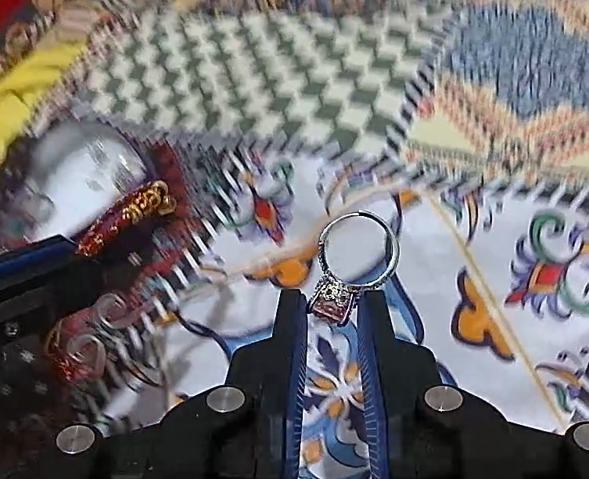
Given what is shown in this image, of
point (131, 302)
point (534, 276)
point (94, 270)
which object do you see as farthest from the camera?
point (131, 302)

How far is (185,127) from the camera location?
0.290 meters

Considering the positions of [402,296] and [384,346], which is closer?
[384,346]

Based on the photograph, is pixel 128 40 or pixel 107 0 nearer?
pixel 128 40

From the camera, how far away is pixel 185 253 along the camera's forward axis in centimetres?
24.8

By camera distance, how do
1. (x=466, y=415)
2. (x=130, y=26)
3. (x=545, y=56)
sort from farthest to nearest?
1. (x=130, y=26)
2. (x=545, y=56)
3. (x=466, y=415)

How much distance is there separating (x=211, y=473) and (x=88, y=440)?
22 mm

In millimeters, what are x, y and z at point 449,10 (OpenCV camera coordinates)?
(108, -160, 300)

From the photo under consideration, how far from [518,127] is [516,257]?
0.249 feet

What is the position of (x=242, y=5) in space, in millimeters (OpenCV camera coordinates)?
(-55, -233, 444)

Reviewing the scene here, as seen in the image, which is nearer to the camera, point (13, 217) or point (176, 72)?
point (13, 217)

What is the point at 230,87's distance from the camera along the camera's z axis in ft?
0.936

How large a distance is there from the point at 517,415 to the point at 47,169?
29.6cm

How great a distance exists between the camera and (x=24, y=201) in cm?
26.2

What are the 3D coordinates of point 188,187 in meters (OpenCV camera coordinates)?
(-0.061, -0.029, 0.274)

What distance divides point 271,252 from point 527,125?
14.5 centimetres

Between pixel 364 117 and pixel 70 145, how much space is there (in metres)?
0.191

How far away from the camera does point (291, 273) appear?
8.82 inches

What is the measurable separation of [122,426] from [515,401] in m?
0.169

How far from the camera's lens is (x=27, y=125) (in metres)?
0.355

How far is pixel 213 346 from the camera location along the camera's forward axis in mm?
216

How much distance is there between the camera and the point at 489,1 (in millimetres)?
300

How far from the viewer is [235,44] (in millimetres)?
318
